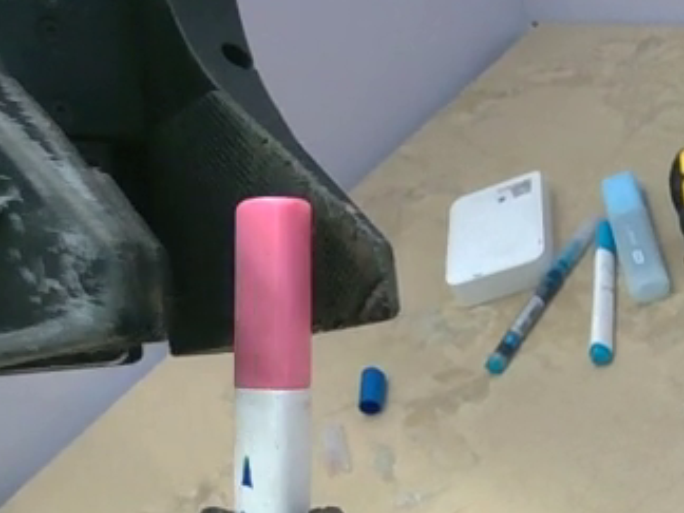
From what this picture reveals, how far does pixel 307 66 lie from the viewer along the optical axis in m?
0.82

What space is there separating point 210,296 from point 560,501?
0.34m

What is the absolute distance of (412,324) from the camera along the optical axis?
2.141ft

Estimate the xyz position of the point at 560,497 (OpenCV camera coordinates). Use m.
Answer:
(0.114, 0.127, 0.479)

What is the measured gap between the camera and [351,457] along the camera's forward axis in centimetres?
57.9

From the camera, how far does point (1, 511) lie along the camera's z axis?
73.0cm

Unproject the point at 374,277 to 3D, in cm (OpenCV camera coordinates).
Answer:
(0.5, 0.4, 15.1)

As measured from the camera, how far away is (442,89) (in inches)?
35.56

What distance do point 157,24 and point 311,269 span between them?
2.95 inches

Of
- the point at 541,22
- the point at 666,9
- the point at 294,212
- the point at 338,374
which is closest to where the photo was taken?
the point at 294,212

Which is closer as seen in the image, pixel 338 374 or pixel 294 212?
pixel 294 212

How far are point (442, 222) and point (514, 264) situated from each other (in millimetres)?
129

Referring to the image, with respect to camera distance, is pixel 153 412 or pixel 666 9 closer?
pixel 153 412

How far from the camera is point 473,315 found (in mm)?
627

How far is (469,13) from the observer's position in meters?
0.90

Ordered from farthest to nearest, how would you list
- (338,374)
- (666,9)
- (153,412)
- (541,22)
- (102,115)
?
(541,22) → (666,9) → (153,412) → (338,374) → (102,115)

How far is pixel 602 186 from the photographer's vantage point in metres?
0.64

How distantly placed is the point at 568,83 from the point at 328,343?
31.1 cm

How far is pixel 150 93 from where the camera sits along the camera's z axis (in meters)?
0.21

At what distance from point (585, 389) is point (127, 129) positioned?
38.8cm

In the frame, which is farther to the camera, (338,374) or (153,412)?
(153,412)

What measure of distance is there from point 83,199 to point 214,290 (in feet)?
0.20

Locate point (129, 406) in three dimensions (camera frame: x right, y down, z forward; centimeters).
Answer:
(-17.9, 12.6, 75.4)
